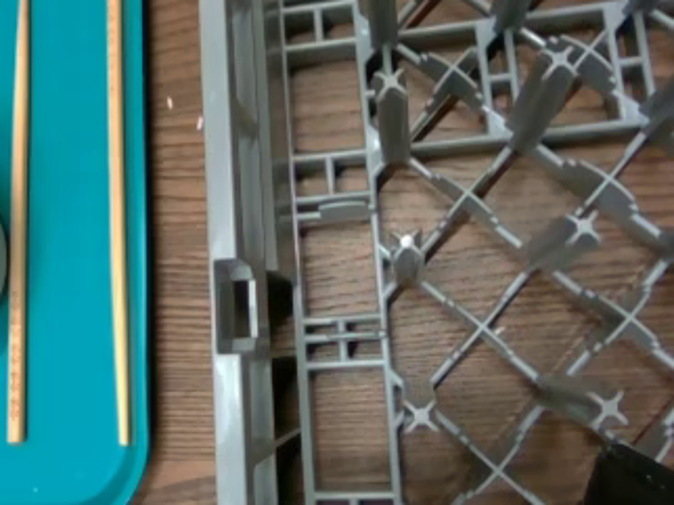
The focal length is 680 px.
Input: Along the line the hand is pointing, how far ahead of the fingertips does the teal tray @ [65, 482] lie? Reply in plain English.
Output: The axial distance from the jaws to the teal tray @ [65, 482] is 16.6 centimeters.
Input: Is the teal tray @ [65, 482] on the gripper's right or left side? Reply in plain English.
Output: Relative to my fingers, the teal tray @ [65, 482] is on my left.
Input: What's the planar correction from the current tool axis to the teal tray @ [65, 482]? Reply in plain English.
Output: To center the teal tray @ [65, 482] on the tool axis, the gripper moves 9.0 centimeters to the left and 16.7 centimeters down.
